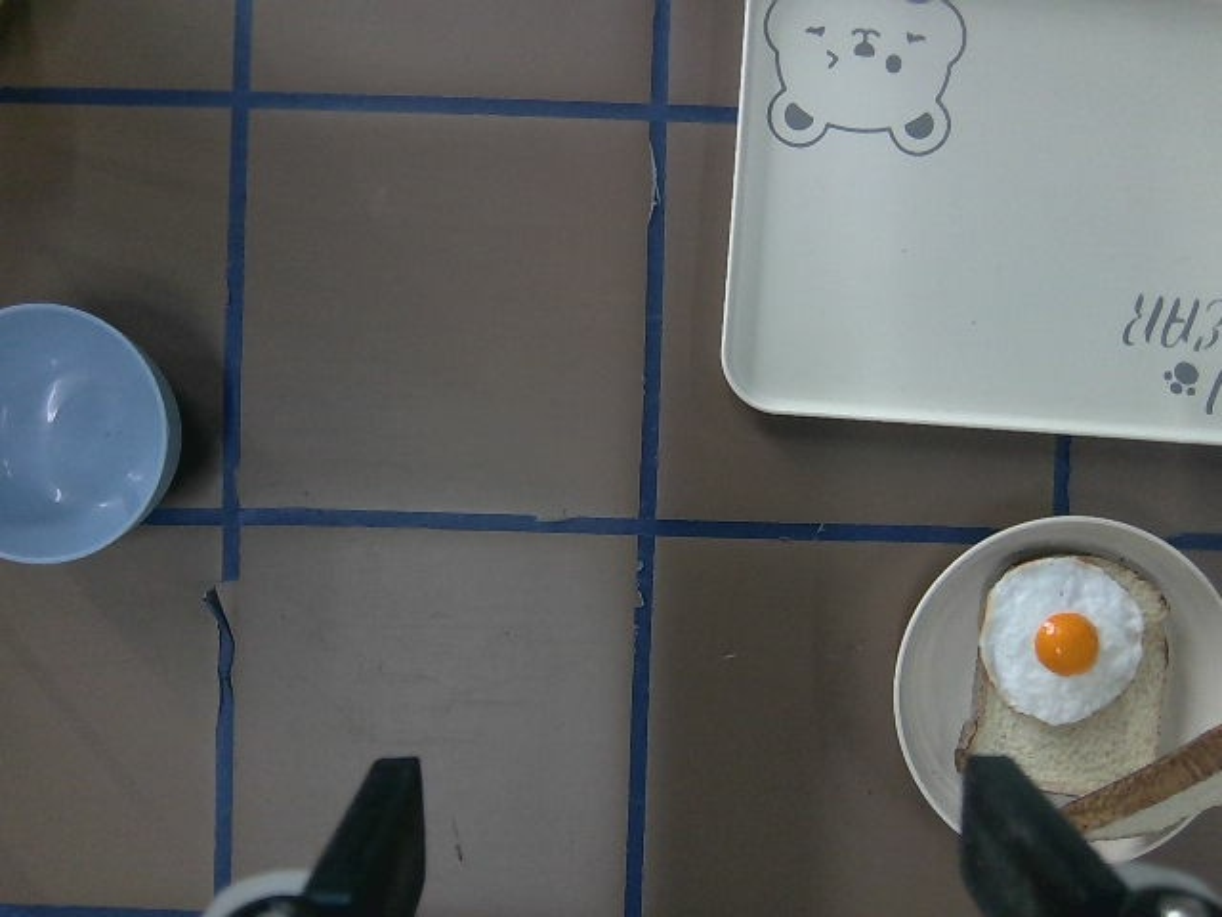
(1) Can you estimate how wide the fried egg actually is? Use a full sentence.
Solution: The width across the fried egg works out to 90 mm.
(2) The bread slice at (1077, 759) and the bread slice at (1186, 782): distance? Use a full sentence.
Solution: The distance of the bread slice at (1077, 759) from the bread slice at (1186, 782) is about 111 mm.
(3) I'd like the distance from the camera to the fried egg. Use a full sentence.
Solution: The depth of the fried egg is 481 mm.
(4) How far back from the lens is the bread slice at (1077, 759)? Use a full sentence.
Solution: The distance from the camera to the bread slice at (1077, 759) is 497 mm.
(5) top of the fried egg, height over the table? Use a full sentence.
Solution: The top of the fried egg is 34 mm above the table.
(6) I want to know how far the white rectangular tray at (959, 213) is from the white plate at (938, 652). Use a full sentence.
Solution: Taking depth into account, the white rectangular tray at (959, 213) and the white plate at (938, 652) are 253 mm apart.
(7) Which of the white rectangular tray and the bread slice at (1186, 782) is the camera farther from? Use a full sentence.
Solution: Of the white rectangular tray and the bread slice at (1186, 782), the one sitting further away is the white rectangular tray.
